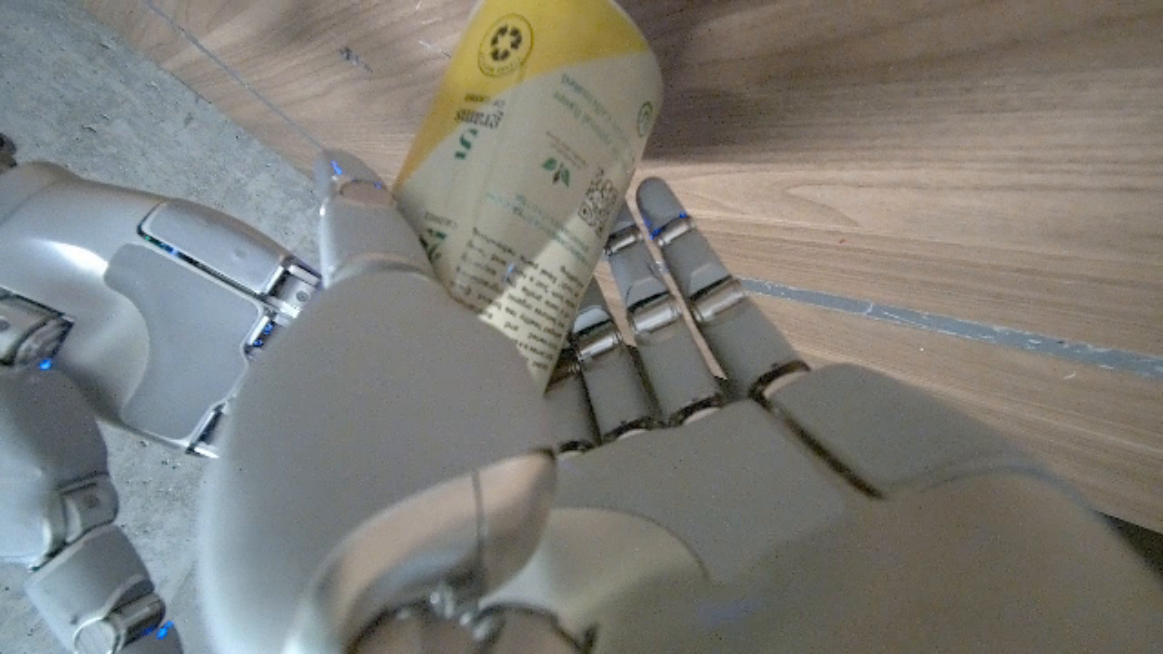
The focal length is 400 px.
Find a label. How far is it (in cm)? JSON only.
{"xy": [538, 124], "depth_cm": 9.7}
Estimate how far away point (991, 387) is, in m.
0.264
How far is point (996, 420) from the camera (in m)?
0.297
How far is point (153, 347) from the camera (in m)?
0.155
